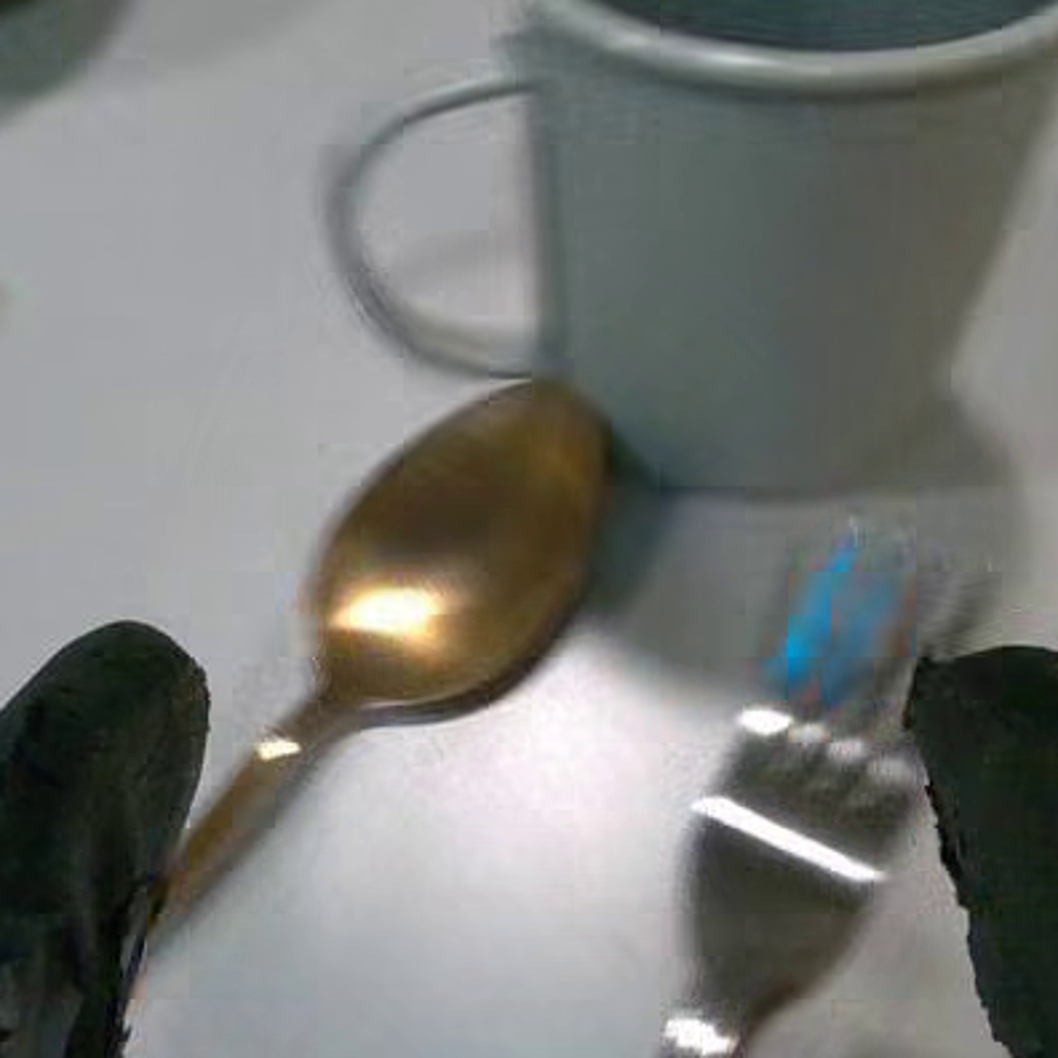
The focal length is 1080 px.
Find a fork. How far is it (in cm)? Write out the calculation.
Location: (794, 829)
Endpoints: (688, 871), (846, 948)
Apparent size = √((846 - 688)² + (948 - 871)²) = 176 px
True size ≈ 2.3 cm
Depth = focal length · true size / apparent size = 1080 · 2.3 / 176 = 14.1 cm
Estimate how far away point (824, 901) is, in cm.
14.7
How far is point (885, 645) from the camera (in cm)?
16.8
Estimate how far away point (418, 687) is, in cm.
16.3
